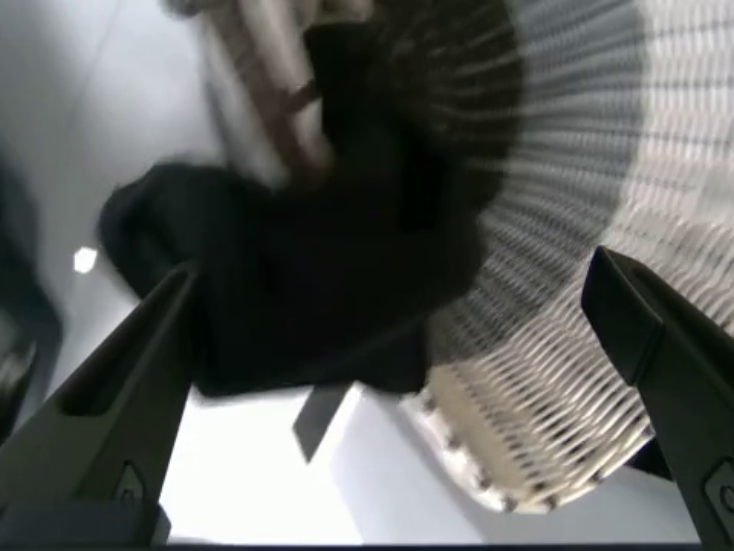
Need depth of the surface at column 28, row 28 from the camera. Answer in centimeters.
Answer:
approximately 50.2cm
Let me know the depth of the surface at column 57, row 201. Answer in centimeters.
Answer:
approximately 56.3cm
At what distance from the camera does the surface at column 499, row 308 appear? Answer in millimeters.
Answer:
approximately 466mm
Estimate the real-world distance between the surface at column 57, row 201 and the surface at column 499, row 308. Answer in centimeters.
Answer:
approximately 50.5cm
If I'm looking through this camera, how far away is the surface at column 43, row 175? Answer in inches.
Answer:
approximately 21.6in
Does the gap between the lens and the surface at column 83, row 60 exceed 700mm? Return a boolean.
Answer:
false
